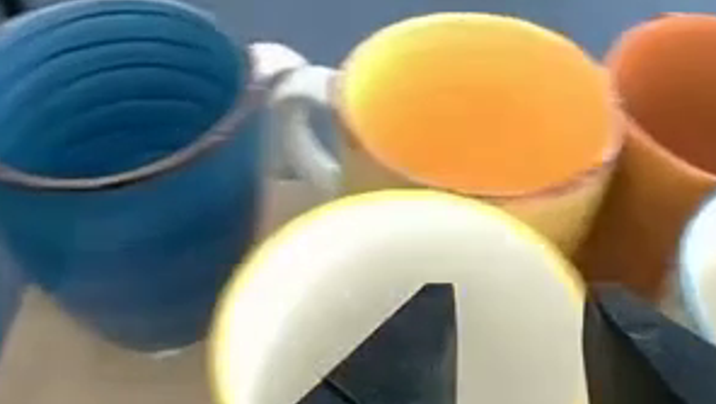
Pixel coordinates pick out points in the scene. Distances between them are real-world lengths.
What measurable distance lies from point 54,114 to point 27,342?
0.288 ft

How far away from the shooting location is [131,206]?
0.22 metres

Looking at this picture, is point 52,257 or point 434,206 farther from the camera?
point 52,257

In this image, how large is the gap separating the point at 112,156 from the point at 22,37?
0.159ft

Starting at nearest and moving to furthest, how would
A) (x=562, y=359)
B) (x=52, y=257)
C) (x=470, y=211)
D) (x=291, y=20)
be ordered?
(x=562, y=359) < (x=470, y=211) < (x=52, y=257) < (x=291, y=20)

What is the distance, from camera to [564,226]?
220 mm

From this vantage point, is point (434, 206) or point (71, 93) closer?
point (434, 206)

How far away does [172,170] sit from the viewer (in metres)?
0.21

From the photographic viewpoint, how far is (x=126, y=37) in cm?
27.0

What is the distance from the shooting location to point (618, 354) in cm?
8.8

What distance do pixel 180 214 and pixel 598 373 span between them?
15.2 cm

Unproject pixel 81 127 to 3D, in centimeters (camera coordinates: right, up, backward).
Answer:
(-9.1, 2.5, -27.5)

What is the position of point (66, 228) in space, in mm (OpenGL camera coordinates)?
(-75, -7, -218)

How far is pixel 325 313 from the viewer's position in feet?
0.66

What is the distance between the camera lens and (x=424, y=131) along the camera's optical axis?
0.27 metres

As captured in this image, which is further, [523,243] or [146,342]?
[146,342]

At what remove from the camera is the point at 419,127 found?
0.884 feet

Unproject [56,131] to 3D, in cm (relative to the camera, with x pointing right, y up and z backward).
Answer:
(-9.6, 2.3, -27.0)

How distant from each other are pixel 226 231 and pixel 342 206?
59 millimetres

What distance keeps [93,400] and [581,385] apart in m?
0.18

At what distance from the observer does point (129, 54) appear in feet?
0.89

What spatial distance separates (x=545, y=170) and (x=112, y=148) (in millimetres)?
148

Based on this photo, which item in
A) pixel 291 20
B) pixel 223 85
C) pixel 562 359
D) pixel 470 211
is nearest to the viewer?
pixel 562 359
